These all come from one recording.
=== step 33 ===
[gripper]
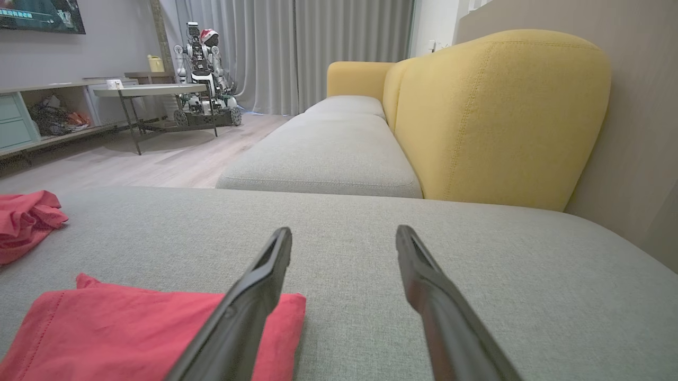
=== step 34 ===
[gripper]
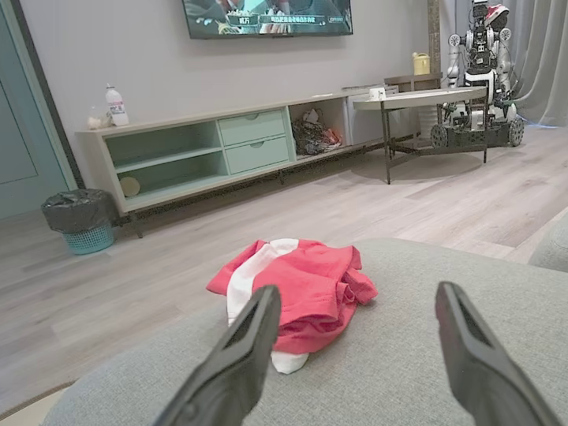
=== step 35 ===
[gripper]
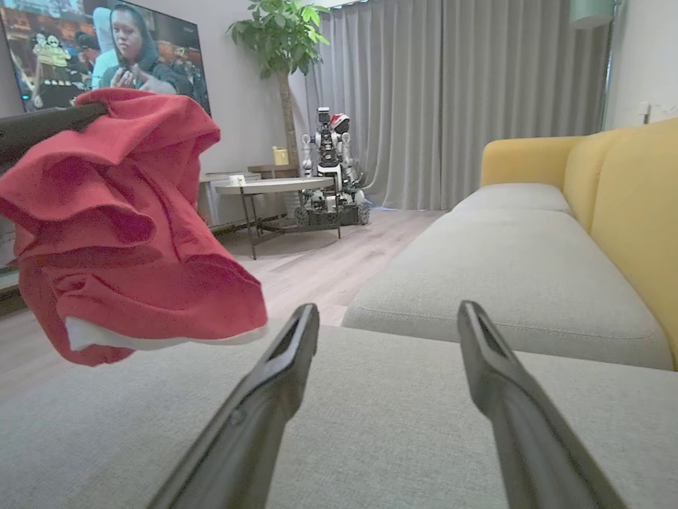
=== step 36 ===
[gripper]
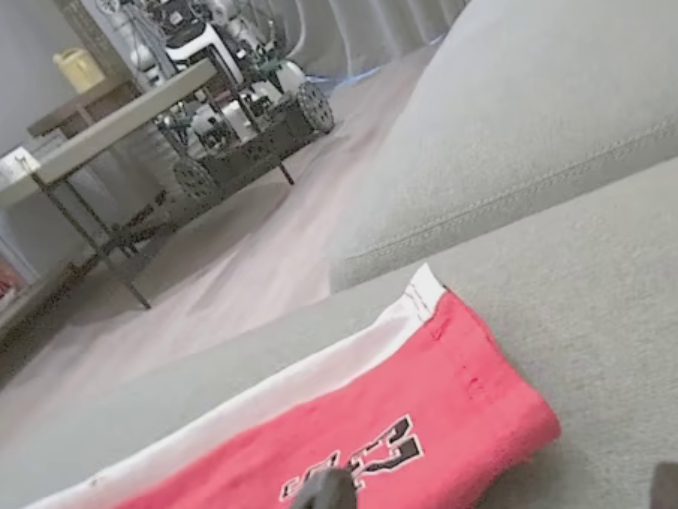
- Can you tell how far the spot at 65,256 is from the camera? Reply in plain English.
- The spot at 65,256 sits about 2876 millimeters away.
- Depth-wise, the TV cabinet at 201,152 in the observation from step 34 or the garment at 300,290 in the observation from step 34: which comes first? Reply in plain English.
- I'd say the garment.
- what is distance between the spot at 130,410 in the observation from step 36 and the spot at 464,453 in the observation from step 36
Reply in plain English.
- Estimated: 350 millimeters.
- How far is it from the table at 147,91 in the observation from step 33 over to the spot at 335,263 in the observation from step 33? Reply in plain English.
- About 2252 millimeters, straight-line.
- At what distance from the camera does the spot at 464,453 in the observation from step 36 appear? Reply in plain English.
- Depth: 214 millimeters.
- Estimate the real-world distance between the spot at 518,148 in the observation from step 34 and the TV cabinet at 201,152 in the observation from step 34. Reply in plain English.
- They're about 2162 millimeters apart.
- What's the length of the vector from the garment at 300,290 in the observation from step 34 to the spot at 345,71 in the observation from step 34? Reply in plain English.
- Just about 3024 millimeters.
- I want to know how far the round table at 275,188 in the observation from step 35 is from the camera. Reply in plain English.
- The camera is 2231 millimeters from the round table at 275,188 in the observation from step 35.
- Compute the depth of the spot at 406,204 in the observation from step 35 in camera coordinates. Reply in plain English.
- Close to 4024 millimeters.
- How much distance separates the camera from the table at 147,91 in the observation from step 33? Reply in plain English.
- It's 1833 millimeters away.
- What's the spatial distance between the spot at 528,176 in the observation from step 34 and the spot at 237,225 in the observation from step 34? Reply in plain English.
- Roughly 1597 millimeters in a straight line.
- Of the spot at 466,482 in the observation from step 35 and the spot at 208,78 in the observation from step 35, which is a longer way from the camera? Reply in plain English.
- The spot at 208,78 in the observation from step 35 is the farther one.
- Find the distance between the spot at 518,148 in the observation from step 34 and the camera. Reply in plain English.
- Looks like 2650 millimeters.
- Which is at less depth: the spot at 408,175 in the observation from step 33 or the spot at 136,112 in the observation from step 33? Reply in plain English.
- The spot at 408,175 in the observation from step 33, by the look of it.
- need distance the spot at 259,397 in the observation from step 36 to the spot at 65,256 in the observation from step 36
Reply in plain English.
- About 2698 millimeters, straight-line.
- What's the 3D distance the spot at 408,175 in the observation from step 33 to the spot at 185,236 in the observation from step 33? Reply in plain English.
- 549 millimeters or so.
